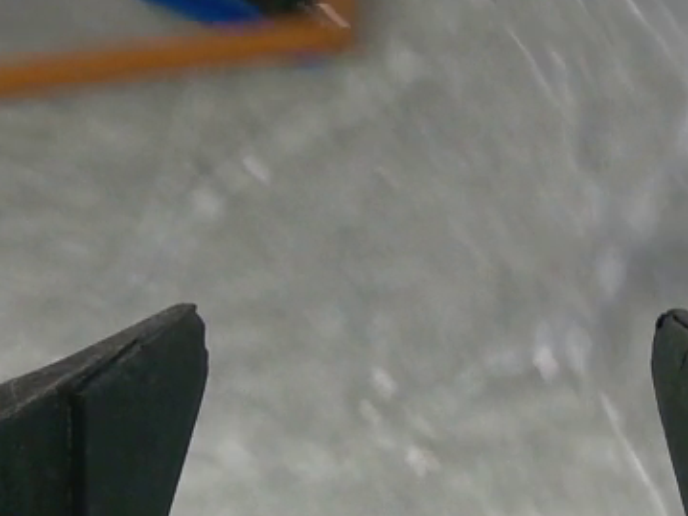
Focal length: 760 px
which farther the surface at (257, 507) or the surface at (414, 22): The surface at (414, 22)
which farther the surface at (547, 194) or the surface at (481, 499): The surface at (547, 194)
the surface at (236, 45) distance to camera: 451 mm
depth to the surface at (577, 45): 427 mm
